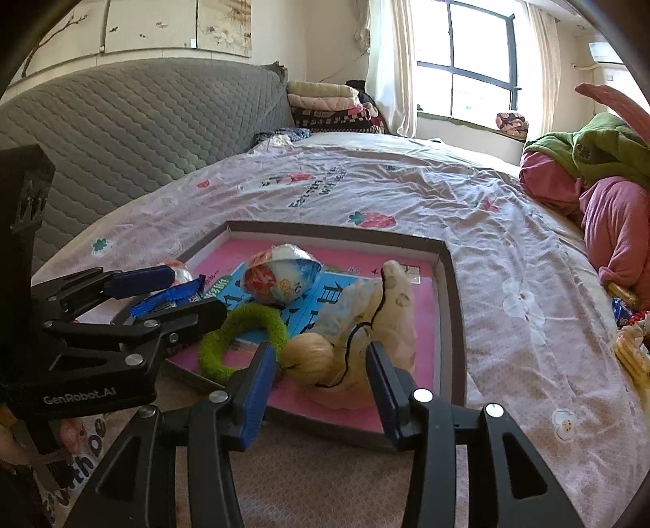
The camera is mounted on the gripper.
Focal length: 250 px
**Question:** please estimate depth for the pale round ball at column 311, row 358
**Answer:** In camera coordinates, the pale round ball at column 311, row 358 has a depth of 139 mm.

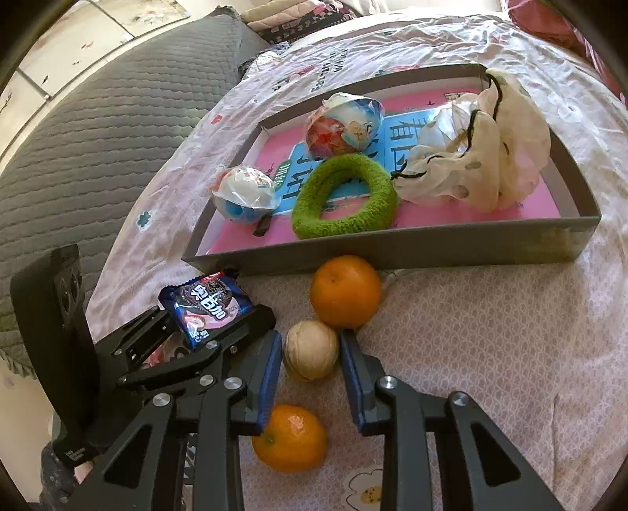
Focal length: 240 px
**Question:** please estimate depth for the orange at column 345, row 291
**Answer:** In camera coordinates, the orange at column 345, row 291 has a depth of 112 mm.

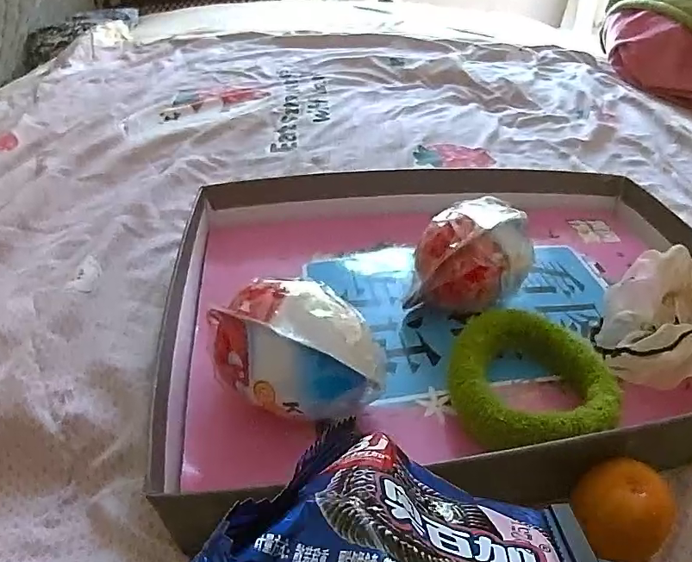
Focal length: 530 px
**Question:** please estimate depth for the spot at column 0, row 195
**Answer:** In camera coordinates, the spot at column 0, row 195 has a depth of 377 mm.

